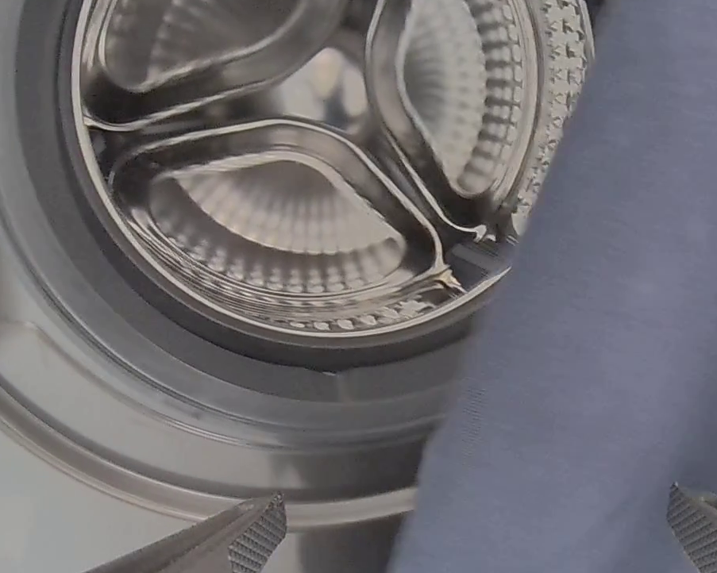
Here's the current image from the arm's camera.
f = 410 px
1. How far is the spot at <263, 89> away from the spot at <214, 258>? Answer in cm.
18.8 cm
2. Estimate how far from the lens the spot at <174, 87> is. Answer in cm.
38.5 cm
3. Estimate the distance from the camera to the spot at <263, 89>. Answer in cm.
38.8 cm
4. Quick one: depth of the spot at <219, 163>? Answer in cm.
42.7 cm
5. How far from the camera would you say the spot at <190, 236> is? Answer in cm.
45.9 cm
